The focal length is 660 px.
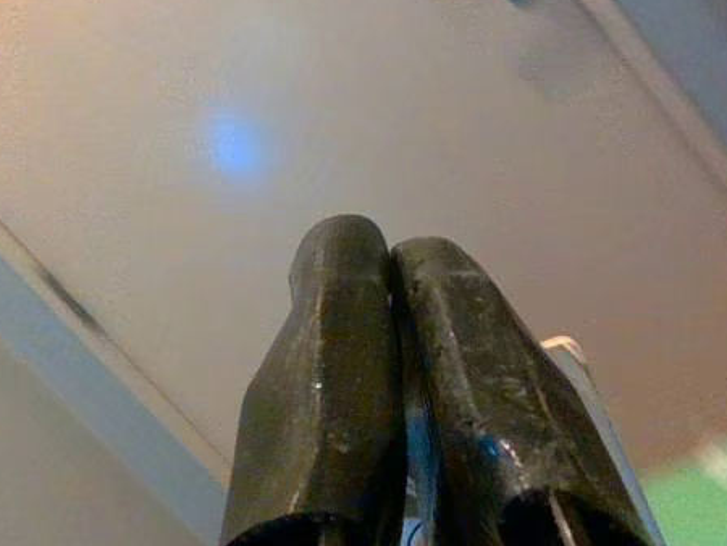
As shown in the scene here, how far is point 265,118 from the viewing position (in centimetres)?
95.2

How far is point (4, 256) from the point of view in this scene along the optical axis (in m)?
1.010

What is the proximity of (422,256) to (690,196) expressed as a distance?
935 millimetres

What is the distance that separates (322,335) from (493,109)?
0.923 metres

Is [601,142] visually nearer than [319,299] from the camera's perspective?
No

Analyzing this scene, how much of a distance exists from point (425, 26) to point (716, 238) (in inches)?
19.64

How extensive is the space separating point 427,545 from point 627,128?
931 mm

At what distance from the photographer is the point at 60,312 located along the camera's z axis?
1031mm

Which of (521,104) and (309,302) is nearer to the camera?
(309,302)

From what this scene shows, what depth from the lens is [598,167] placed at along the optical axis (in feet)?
3.023

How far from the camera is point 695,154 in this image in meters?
0.893

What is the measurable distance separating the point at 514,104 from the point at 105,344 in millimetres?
732

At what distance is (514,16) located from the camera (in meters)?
0.918

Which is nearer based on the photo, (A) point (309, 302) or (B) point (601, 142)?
(A) point (309, 302)

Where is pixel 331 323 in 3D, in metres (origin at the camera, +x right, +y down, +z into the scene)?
(-0.003, 0.005, 0.070)

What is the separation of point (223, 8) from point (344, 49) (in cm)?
18.6

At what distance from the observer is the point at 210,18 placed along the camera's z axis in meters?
0.924

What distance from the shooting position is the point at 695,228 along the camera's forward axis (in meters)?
0.912

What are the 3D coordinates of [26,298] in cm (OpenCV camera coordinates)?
(-53.7, 4.0, 102.6)

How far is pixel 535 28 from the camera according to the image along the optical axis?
92.1 cm

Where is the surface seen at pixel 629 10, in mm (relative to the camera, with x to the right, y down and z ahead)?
(354, -350, 862)
